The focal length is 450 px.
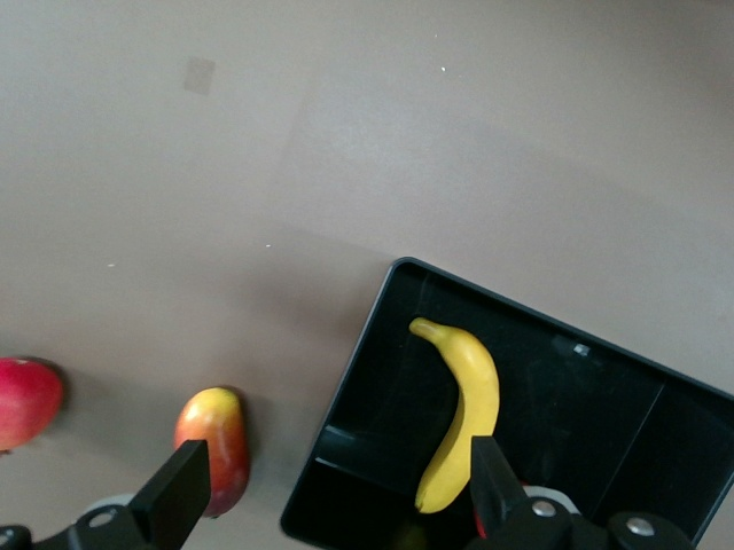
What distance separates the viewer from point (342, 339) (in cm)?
42.5

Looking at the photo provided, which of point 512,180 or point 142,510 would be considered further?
point 512,180

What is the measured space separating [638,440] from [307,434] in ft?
1.09

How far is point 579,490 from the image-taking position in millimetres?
453

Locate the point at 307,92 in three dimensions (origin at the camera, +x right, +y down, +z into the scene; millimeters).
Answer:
(-55, -165, 390)

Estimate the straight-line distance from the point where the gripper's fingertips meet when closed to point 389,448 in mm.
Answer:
300

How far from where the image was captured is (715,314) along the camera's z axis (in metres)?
0.43

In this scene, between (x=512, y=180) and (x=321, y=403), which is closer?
(x=512, y=180)

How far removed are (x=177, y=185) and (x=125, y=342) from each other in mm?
157

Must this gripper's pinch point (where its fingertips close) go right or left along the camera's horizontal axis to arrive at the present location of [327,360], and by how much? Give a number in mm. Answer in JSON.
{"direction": "left", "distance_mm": 31}

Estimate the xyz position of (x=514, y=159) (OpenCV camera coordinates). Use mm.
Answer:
(131, -109, 403)

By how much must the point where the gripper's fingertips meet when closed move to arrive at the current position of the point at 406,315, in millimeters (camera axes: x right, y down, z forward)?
(44, -28, 259)

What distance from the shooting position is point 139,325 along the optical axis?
417 mm

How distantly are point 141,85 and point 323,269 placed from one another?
226mm

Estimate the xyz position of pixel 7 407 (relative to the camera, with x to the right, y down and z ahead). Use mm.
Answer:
(-299, 105, 363)

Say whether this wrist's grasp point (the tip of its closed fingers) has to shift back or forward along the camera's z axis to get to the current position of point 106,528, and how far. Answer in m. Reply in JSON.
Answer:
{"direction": "back", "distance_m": 0.064}

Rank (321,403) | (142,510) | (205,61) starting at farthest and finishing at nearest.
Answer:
(321,403) → (205,61) → (142,510)

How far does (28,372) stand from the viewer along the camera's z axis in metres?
0.38

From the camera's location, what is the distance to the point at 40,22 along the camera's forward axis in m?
0.37

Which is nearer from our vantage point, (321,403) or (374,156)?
(374,156)

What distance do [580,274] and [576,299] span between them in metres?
0.03

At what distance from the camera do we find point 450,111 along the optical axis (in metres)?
0.40

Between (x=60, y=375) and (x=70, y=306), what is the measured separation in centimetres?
6.9

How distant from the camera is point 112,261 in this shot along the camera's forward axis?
0.41 meters

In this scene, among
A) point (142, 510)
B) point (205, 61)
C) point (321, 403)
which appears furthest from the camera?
point (321, 403)

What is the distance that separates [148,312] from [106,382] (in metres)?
0.08

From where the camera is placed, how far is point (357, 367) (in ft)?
1.41
